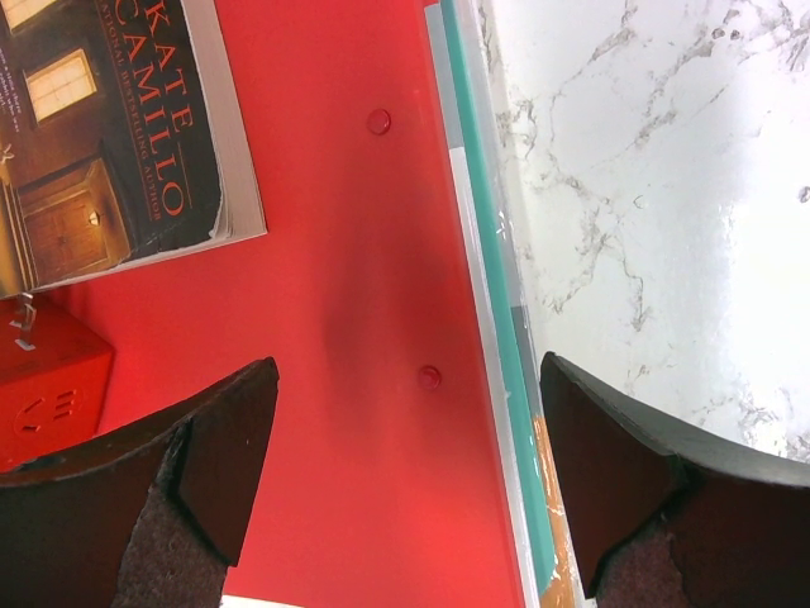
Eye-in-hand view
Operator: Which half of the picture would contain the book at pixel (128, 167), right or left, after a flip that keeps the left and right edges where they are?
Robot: Left
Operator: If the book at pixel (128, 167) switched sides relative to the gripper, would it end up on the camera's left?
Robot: No
